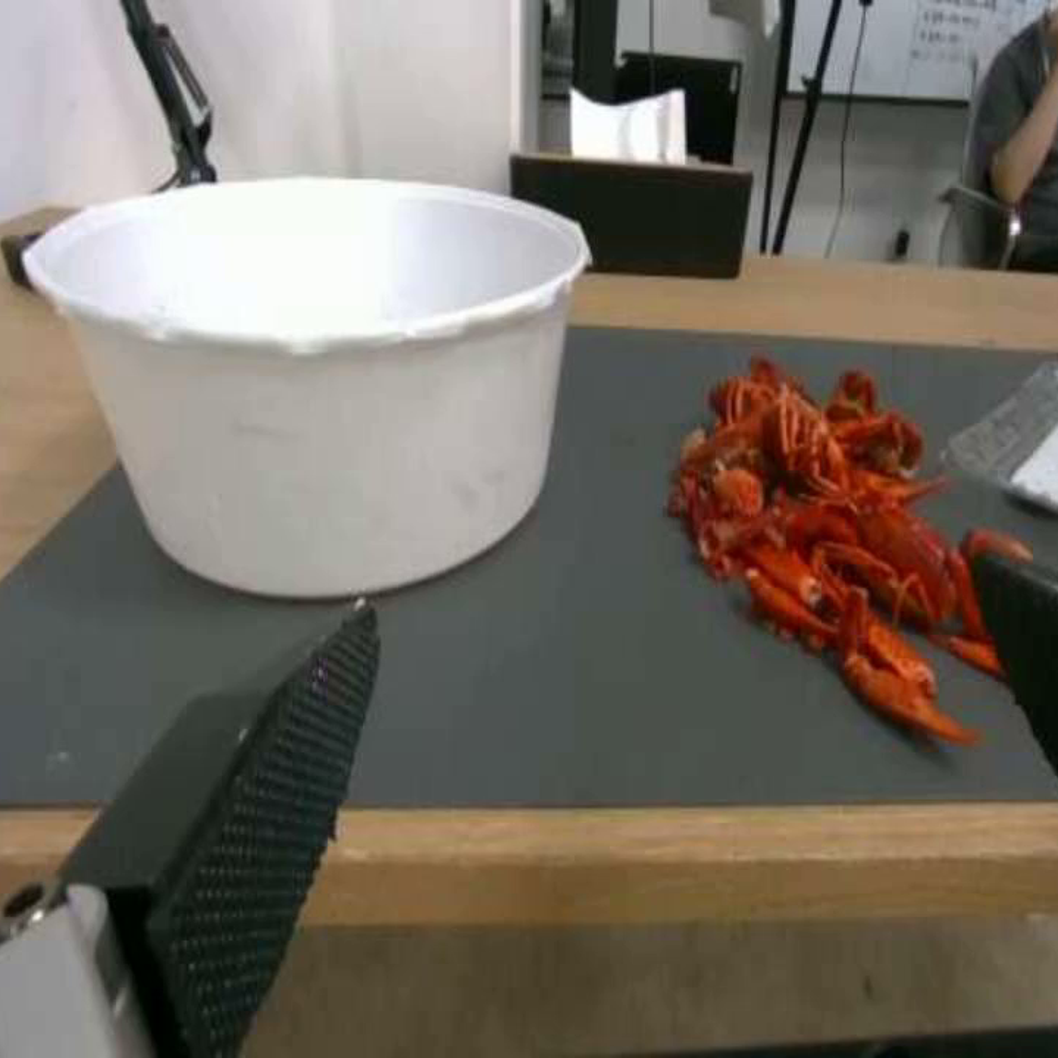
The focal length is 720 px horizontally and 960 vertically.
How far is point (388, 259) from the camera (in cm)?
41.5
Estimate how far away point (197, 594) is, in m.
0.283
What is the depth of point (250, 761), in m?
0.080
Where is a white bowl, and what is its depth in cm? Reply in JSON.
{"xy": [324, 357], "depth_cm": 23.3}
